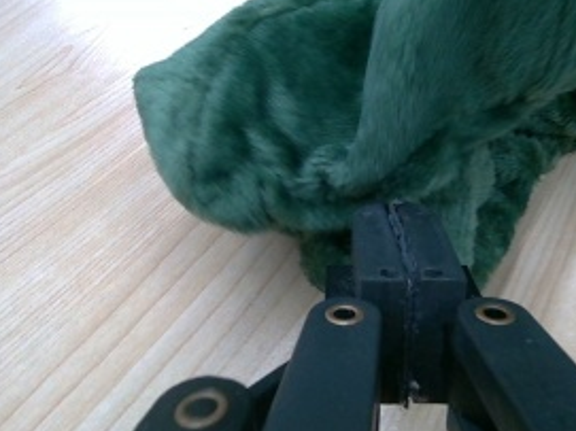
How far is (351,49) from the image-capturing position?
0.115m

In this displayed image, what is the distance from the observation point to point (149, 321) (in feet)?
0.528

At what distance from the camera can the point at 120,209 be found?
0.631ft

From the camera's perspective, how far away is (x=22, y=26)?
293 mm

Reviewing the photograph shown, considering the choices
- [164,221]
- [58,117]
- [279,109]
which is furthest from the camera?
[58,117]

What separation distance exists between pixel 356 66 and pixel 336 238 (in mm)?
45

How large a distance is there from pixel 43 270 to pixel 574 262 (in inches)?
7.37

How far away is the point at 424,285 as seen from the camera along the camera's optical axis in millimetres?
73

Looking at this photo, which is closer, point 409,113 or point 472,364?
point 472,364

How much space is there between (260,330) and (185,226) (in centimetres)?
5.3

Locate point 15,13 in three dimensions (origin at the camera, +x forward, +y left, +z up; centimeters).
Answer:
(30.4, 16.6, 12.5)

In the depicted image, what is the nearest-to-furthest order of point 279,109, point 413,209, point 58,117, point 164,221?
point 413,209
point 279,109
point 164,221
point 58,117

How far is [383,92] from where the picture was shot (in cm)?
10.1

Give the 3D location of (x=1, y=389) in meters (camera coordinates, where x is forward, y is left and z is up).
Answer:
(0.161, 0.092, -0.057)

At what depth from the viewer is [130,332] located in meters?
0.160

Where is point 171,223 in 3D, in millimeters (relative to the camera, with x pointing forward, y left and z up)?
(182, 44, -3)

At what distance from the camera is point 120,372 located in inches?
6.05

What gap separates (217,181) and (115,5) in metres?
0.211

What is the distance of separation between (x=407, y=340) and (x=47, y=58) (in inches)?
10.41

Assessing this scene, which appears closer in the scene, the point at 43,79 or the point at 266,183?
the point at 266,183

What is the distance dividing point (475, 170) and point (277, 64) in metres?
0.056

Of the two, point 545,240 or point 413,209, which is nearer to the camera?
point 413,209

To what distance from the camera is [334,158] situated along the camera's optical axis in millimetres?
109
